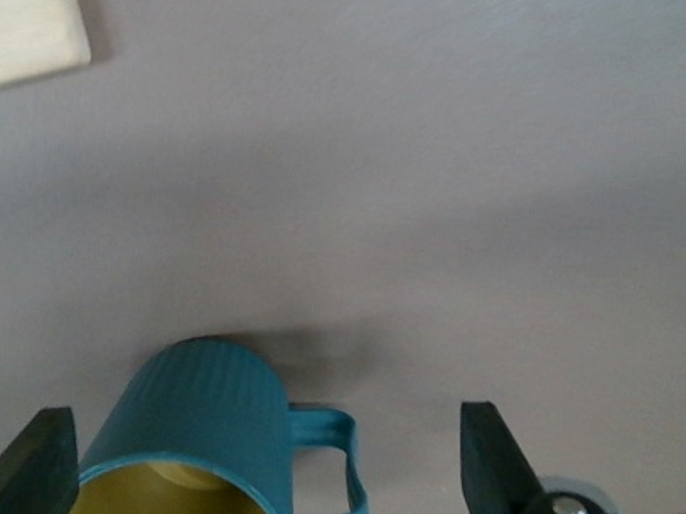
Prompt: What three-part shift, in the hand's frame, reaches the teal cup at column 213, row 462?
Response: left 2.0 centimeters, down 3.4 centimeters, forward 3.7 centimeters

